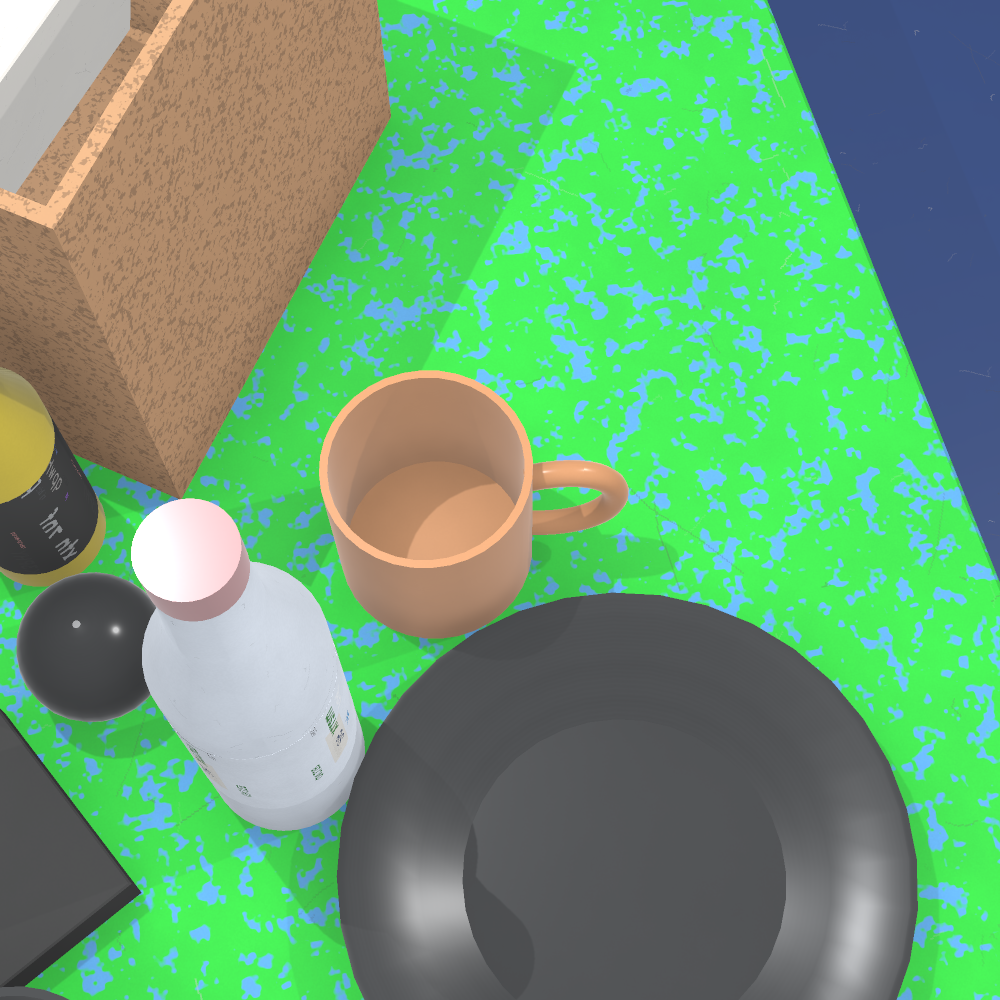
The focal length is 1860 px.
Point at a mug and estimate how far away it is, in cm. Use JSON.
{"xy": [444, 500], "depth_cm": 75.3}
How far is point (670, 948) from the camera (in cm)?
68.7
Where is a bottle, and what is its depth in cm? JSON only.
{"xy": [245, 670], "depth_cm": 55.5}
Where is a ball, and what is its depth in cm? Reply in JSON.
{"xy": [86, 647], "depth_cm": 67.9}
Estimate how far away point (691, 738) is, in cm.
71.6
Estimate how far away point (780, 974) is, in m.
0.680
